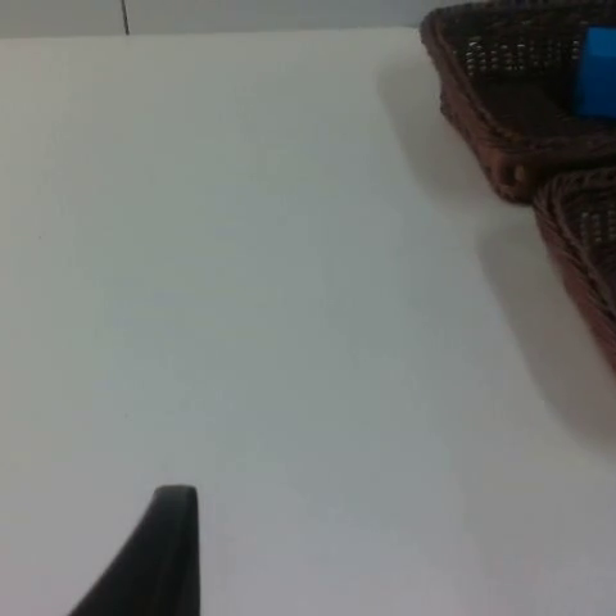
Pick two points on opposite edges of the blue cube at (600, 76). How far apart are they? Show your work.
Real span ≈ 6.7 cm
Edge pixels: (600, 27), (600, 117)
Span in pixels = 117 − 27 = 90 px
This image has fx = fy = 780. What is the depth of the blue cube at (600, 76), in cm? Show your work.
Distance = focal length × real span / span in pixels = 780 × 6.7 / 90 = 58.1 cm
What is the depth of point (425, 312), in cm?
52.0
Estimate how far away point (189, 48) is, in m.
0.737
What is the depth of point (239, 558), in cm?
41.4
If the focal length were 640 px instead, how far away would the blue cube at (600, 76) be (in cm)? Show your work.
Distance = focal length × real span / span in pixels = 640 × 6.7 / 90 = 47.6 cm
